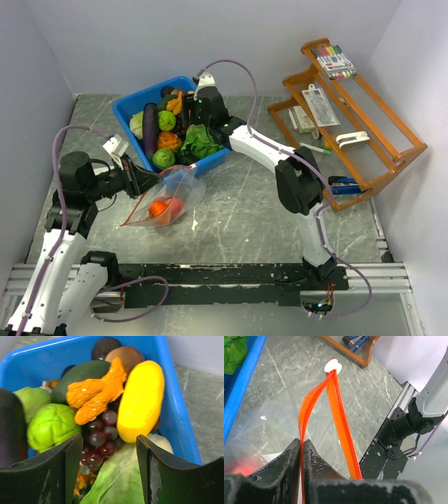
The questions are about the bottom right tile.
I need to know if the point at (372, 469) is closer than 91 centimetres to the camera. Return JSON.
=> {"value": true}
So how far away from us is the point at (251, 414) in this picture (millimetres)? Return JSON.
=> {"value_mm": 392}
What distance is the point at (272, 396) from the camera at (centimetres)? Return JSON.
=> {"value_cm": 44.4}
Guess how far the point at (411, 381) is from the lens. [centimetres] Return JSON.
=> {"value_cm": 84.1}
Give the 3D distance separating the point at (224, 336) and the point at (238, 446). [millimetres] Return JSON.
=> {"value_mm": 194}
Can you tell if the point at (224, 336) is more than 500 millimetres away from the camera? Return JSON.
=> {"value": false}
